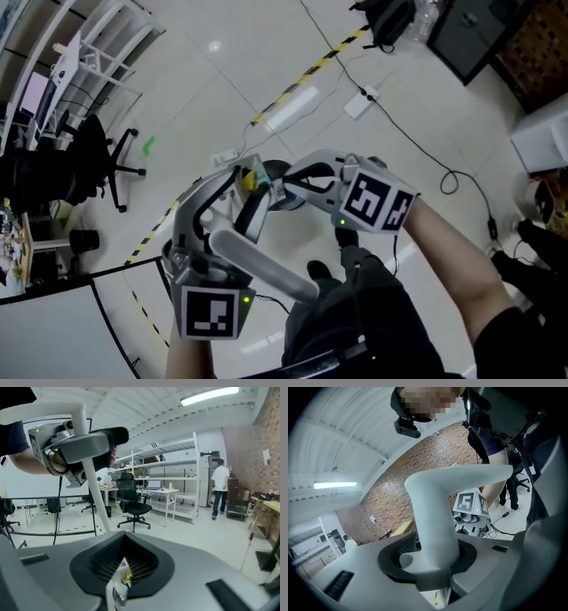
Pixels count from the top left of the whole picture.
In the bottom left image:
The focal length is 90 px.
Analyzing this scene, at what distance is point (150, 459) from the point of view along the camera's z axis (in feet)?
15.658

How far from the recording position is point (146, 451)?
2.416 m

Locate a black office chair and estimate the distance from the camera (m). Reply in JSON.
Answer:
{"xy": [134, 498], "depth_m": 1.924}

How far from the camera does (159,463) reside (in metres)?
2.268

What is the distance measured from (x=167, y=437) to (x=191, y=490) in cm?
212.8

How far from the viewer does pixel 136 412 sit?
174.7 cm

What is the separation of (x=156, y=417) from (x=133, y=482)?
2.215m

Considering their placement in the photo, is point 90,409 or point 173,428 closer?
point 90,409

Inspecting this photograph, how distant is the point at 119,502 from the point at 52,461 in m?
2.943

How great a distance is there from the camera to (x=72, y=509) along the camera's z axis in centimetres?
253.8

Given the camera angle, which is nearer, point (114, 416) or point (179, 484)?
point (114, 416)

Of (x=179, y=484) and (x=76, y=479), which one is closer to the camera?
(x=76, y=479)

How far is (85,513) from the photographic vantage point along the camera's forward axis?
90.82 inches

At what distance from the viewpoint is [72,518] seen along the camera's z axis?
6.263 feet

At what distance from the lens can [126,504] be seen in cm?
174.1

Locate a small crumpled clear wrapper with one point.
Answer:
[121, 589]

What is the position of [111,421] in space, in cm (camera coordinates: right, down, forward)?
(-81.2, -243.1, 198.5)

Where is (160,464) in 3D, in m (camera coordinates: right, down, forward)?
(0.578, -0.950, 2.325)

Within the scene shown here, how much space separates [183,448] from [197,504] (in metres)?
1.532
